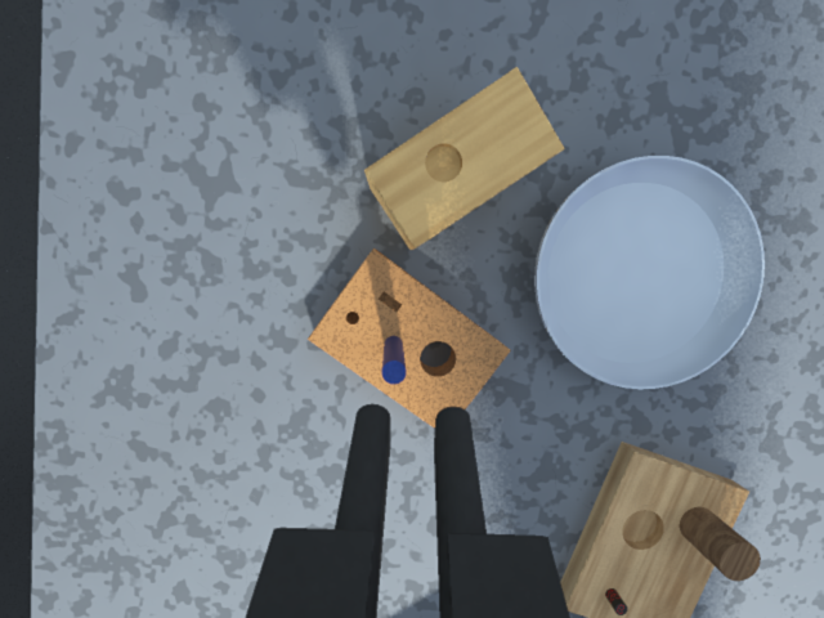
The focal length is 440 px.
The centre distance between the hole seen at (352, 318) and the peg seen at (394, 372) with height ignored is 23 mm.
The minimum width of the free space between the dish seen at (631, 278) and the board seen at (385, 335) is 20 mm.
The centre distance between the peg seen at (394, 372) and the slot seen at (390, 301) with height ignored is 21 mm.
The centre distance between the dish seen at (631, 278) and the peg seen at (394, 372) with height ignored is 129 mm.
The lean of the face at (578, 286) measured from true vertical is 90°.
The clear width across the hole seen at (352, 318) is 6 mm.
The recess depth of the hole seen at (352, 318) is 9 mm.
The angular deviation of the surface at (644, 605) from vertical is 90°.
